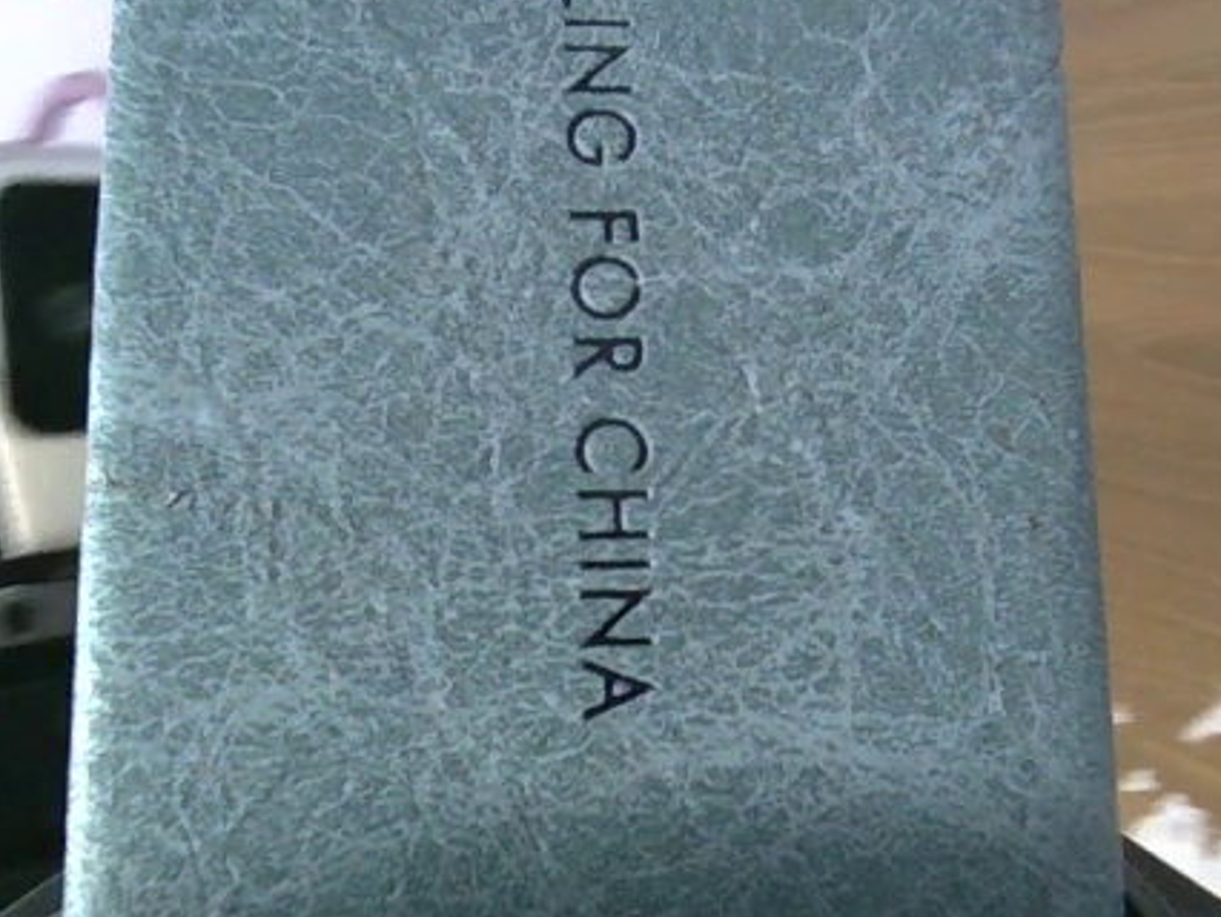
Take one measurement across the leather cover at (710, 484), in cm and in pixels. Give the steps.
Real size ≈ 6.3 cm
Edges: (90, 484), (1087, 484)
Size in the image = 1087 - 90 = 997 px
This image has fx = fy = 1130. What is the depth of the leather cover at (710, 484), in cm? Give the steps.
Distance = focal length · real size / size in the image = 1130 · 6.3 / 997 = 7.1 cm
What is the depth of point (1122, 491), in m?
0.457
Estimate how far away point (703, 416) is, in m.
0.072
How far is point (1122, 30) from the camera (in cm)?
63.3
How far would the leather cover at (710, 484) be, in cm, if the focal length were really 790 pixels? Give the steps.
Distance = focal length · real size / size in the image = 790 · 6.3 / 997 = 5.0 cm
